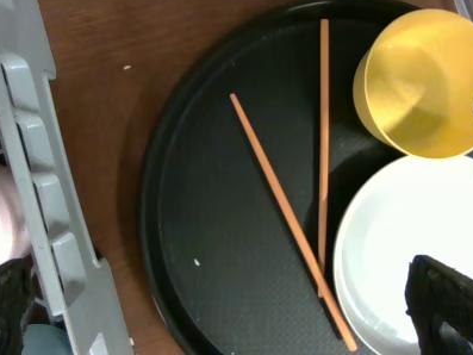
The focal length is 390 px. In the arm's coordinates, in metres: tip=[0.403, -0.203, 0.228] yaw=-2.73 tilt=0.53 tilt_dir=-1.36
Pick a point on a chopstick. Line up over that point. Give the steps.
Chopstick: pixel (338, 319)
Spot straight below the gripper: (188, 199)
Gap right in the picture ≈ 0.128 m
Gap up in the picture ≈ -0.101 m
Picture right, in the arm's axes = (cos(yaw), sin(yaw)) = (cos(-2.73), sin(-2.73)) = (-0.916, -0.400)
Picture up, in the arm's axes = (-sin(yaw), cos(yaw)) = (0.400, -0.916)
Move = gap right · picture right + gap up · picture up = 0.128 · (-0.916, -0.400) + (-0.101) · (0.400, -0.916) = (-0.158, 0.041) m
Goal = tip + move = (0.403, -0.203) + (-0.158, 0.041) = (0.245, -0.162) m
Distance to move = √((-0.158)² + 0.041²) = 0.163 m
Already lined up (within 0.02 m)? 0.163 ≥ 0.02, so no
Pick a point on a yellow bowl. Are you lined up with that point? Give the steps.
Yellow bowl: pixel (429, 68)
Spot straight below the gripper: (188, 199)
Gap right in the picture ≈ 0.216 m
Gap up in the picture ≈ 0.118 m
Picture right, in the arm's axes = (cos(yaw), sin(yaw)) = (cos(-2.73), sin(-2.73)) = (-0.916, -0.400)
Picture up, in the arm's axes = (-sin(yaw), cos(yaw)) = (0.400, -0.916)
Move = gap right · picture right + gap up · picture up = 0.216 · (-0.916, -0.400) + 0.118 · (0.400, -0.916) = (-0.151, -0.194) m
Goal = tip + move = (0.403, -0.203) + (-0.151, -0.194) = (0.252, -0.397) m
Distance to move = √((-0.151)² + (-0.194)²) = 0.246 m
Lined up (within 0.02 m)? 0.246 ≥ 0.02, so no
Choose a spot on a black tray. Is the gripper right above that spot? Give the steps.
Black tray: pixel (228, 276)
Spot straight below the gripper: (188, 199)
Gap right in the picture ≈ 0.035 m
Gap up in the picture ≈ -0.065 m
Picture right, in the arm's axes = (cos(yaw), sin(yaw)) = (cos(-2.73), sin(-2.73)) = (-0.916, -0.400)
Picture up, in the arm's axes = (-sin(yaw), cos(yaw)) = (0.400, -0.916)
Move = gap right · picture right + gap up · picture up = 0.035 · (-0.916, -0.400) + (-0.065) · (0.400, -0.916) = (-0.058, 0.046) m
Goal = tip + move = (0.403, -0.203) + (-0.058, 0.046) = (0.345, -0.157) m
Distance to move = √((-0.058)² + 0.046²) = 0.074 m
Lined up (within 0.02 m)? 0.074 ≥ 0.02, so no
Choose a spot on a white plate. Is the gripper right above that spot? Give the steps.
White plate: pixel (437, 207)
Spot straight below the gripper: (188, 199)
Gap right in the picture ≈ 0.226 m
Gap up in the picture ≈ -0.008 m
Picture right, in the arm's axes = (cos(yaw), sin(yaw)) = (cos(-2.73), sin(-2.73)) = (-0.916, -0.400)
Picture up, in the arm's axes = (-sin(yaw), cos(yaw)) = (0.400, -0.916)
Move = gap right · picture right + gap up · picture up = 0.226 · (-0.916, -0.400) + (-0.008) · (0.400, -0.916) = (-0.210, -0.083) m
Goal = tip + move = (0.403, -0.203) + (-0.210, -0.083) = (0.193, -0.286) m
Distance to move = √((-0.210)² + (-0.083)²) = 0.226 m
Lined up (within 0.02 m)? 0.226 ≥ 0.02, so no
